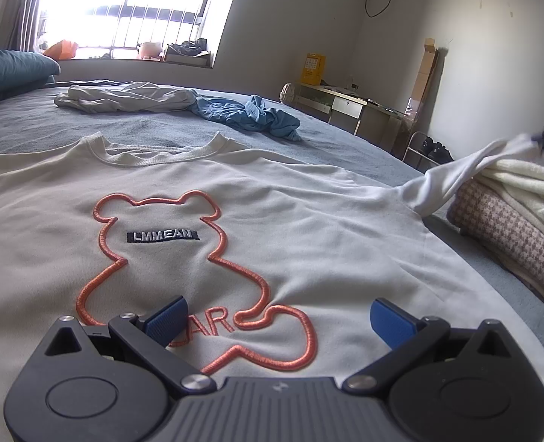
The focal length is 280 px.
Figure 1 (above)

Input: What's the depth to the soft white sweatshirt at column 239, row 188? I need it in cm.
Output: About 27.4 centimetres
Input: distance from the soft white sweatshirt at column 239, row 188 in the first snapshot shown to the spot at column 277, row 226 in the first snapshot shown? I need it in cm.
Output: About 6.2 centimetres
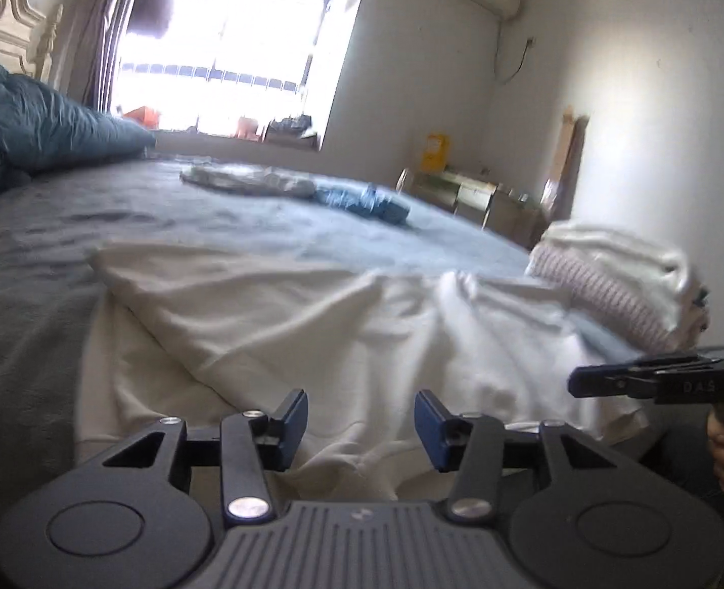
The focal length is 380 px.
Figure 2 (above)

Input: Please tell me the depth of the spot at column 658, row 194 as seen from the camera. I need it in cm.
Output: About 147.1 centimetres
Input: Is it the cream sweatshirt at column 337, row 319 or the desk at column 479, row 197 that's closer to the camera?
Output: The cream sweatshirt
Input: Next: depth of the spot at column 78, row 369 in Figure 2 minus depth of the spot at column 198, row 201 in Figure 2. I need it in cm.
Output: About -52.5 centimetres
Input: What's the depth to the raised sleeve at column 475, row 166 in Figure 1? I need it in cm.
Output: About 34.7 centimetres
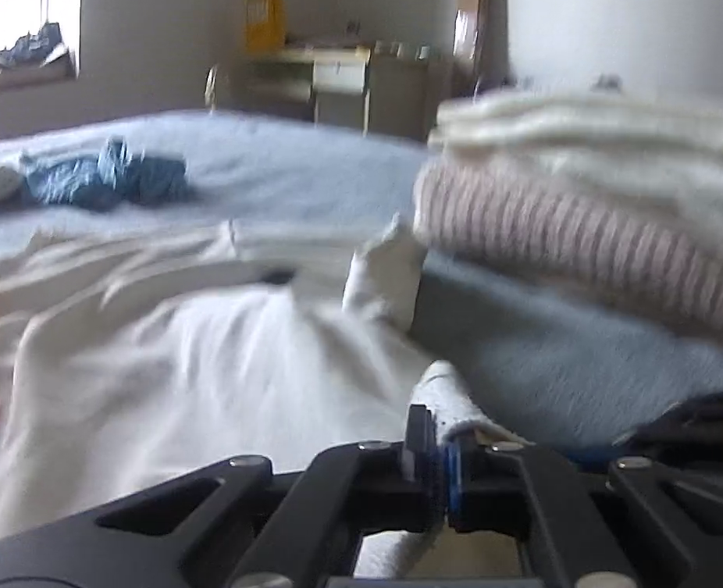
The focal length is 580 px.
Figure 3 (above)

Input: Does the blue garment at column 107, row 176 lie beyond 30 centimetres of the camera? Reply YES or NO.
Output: YES
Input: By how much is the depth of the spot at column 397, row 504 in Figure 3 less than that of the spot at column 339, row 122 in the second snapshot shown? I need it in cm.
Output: 223.1 centimetres
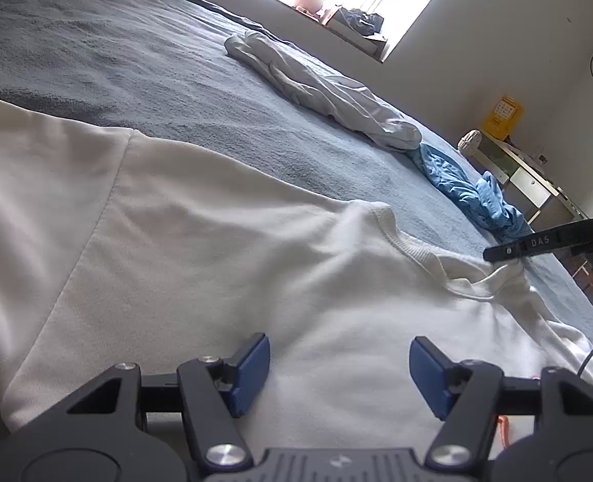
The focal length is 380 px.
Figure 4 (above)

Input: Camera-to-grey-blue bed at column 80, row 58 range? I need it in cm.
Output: About 28.0 centimetres
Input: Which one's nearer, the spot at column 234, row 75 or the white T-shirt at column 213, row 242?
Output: The white T-shirt at column 213, row 242
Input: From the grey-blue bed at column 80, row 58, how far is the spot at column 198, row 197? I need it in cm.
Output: About 21.9 centimetres
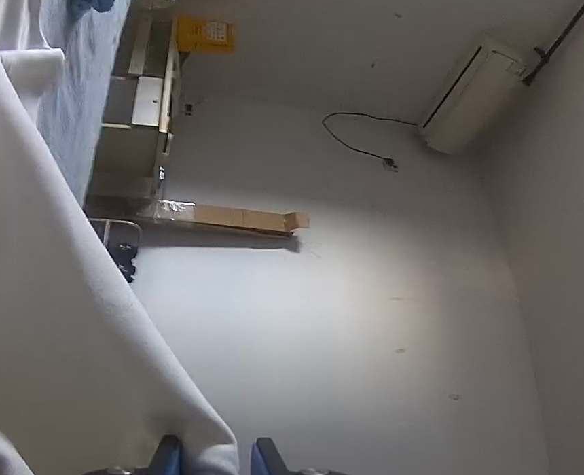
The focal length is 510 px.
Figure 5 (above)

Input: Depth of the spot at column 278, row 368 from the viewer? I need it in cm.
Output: About 202.1 centimetres
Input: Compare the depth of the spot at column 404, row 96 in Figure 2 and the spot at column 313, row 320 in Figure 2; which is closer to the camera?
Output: The spot at column 313, row 320 in Figure 2
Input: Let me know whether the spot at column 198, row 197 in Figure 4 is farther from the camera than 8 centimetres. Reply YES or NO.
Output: YES
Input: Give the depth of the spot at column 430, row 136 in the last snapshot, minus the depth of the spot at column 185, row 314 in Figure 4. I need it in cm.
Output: 285.5 centimetres
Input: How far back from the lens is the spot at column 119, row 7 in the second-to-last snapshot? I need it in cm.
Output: About 48.1 centimetres
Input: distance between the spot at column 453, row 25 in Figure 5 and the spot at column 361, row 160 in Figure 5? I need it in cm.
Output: About 93.7 centimetres
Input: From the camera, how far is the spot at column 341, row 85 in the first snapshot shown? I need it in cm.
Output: About 225.8 centimetres
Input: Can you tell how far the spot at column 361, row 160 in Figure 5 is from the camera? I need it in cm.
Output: About 279.9 centimetres
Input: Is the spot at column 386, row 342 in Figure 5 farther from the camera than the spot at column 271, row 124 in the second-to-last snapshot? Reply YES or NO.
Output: YES
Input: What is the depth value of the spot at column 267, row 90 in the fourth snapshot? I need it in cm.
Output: About 48.6 centimetres
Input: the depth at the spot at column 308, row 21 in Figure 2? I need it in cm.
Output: About 255.8 centimetres
